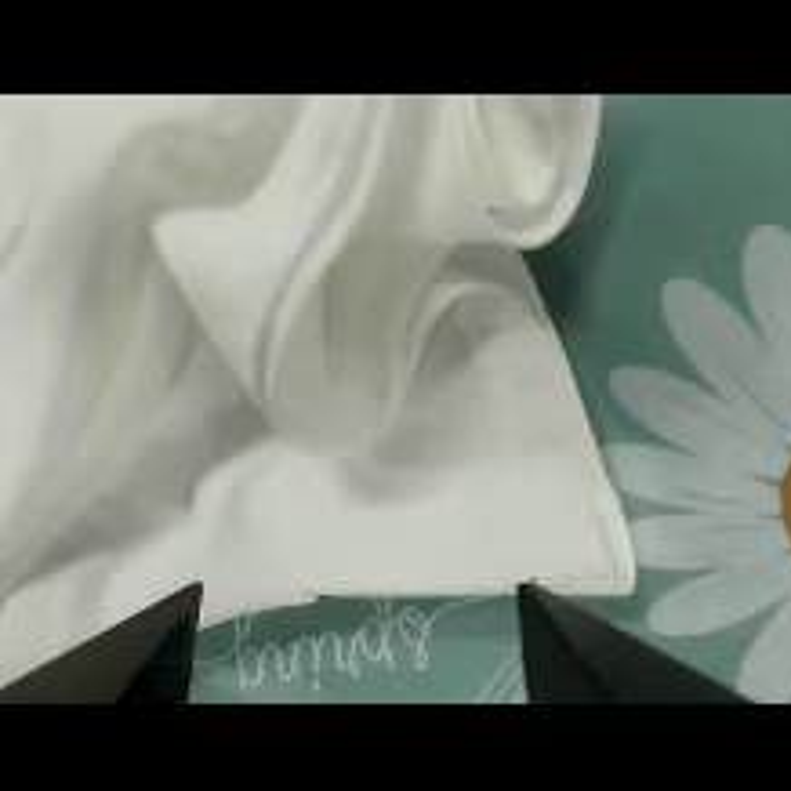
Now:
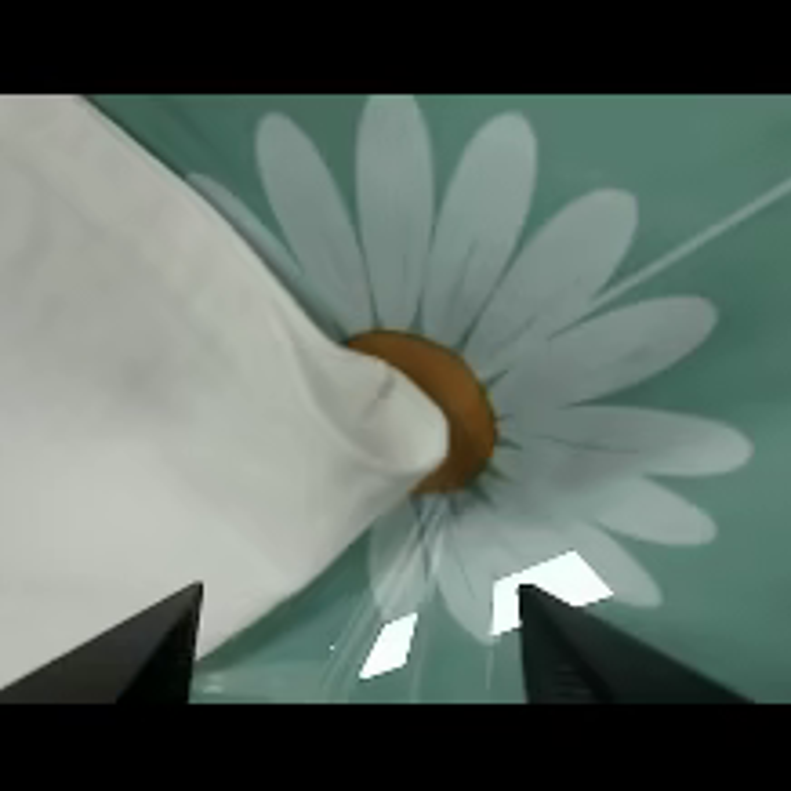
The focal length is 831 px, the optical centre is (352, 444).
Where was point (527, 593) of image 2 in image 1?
on the gripper
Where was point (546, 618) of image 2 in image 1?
on the gripper
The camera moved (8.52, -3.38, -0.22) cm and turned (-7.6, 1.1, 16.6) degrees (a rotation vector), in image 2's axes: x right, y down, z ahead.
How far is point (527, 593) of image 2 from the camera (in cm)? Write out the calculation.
In image 1: it moves with the camera, so can't triangulate
Depth by eye ≈ 18.8 cm
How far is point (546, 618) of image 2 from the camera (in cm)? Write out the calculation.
In image 1: it moves with the camera, so can't triangulate
Depth by eye ≈ 17.4 cm
